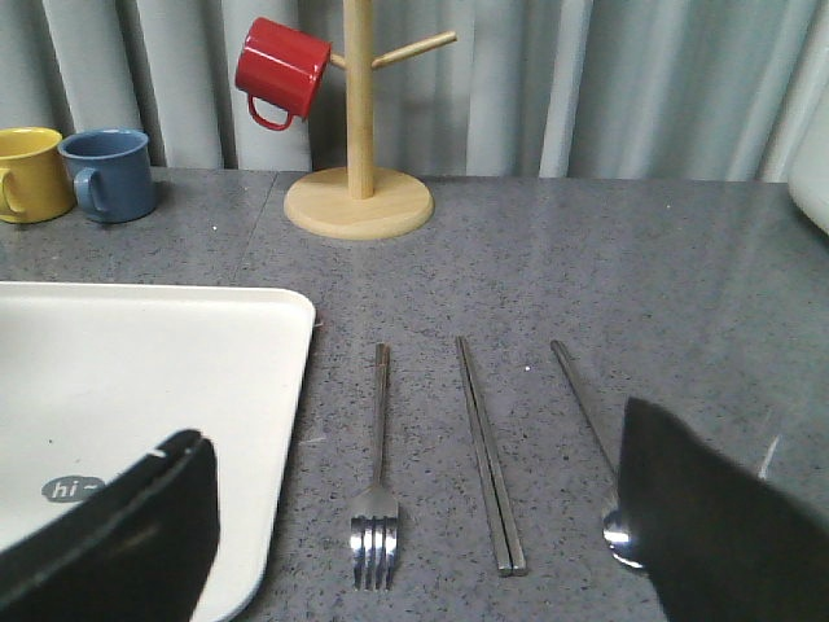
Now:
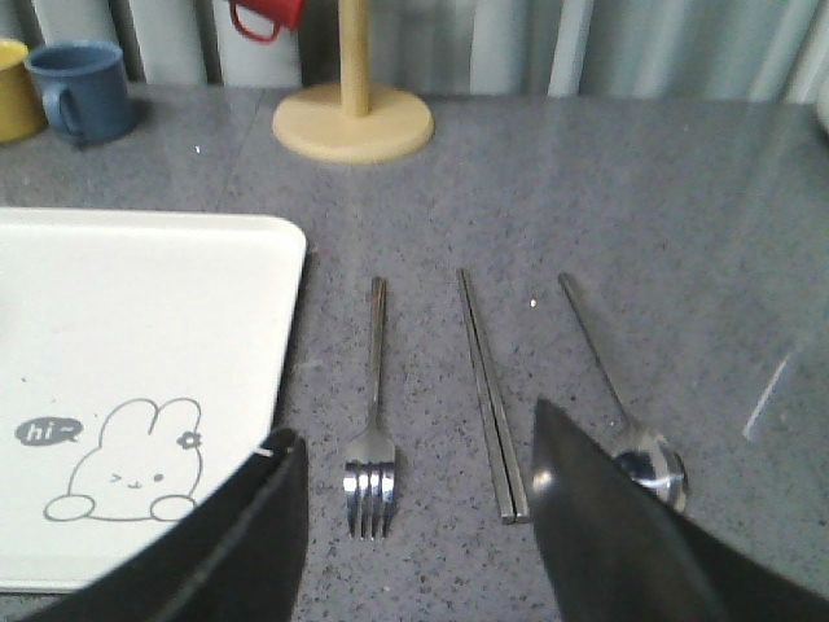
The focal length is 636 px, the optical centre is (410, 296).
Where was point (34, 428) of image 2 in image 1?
[59, 486]
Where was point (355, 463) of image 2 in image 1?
[360, 518]
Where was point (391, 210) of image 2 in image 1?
[394, 282]
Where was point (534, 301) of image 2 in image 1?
[528, 367]
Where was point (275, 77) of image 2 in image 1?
[286, 161]
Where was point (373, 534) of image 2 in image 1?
[377, 586]
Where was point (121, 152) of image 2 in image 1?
[143, 230]
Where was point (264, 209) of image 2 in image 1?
[276, 282]
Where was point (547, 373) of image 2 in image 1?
[541, 434]
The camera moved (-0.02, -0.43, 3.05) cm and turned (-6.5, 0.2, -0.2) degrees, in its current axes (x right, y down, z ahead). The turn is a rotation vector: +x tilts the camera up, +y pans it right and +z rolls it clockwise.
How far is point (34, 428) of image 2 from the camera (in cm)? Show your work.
In image 1: (59, 486)
Lens distortion: small
Corrected for the turn = (59, 486) rotated by (6.5, -0.2, 0.2) degrees = (65, 409)
Parallax in x = 65 - 34 = 31 px
Pixels from centre = 65 - 410 = -345 px
Depth = (focal length * move right - pixels from centre * move ahead) / parallax = (636 * (-0.02) - (-345) * 3.05) / 31 = (-12.72 - (-1052.25)) / 31 = 1039.53 / 31 = 33.5 cm
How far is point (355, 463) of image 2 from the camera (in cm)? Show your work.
In image 1: (360, 518)
Lens distortion: small
Corrected for the turn = (360, 518) rotated by (6.5, -0.2, 0.2) degrees = (359, 440)
Parallax in y = 440 - 463 = -23 px
Pixels from centre = 440 - 296 = 144 px
Depth = (focal length * move down - pixels from centre * move ahead) / parallax = (636 * (-0.43) - 144 * 3.05) / (-23) = (-273.48 - 439.2) / (-23) = -712.68 / (-23) = 31.0 cm
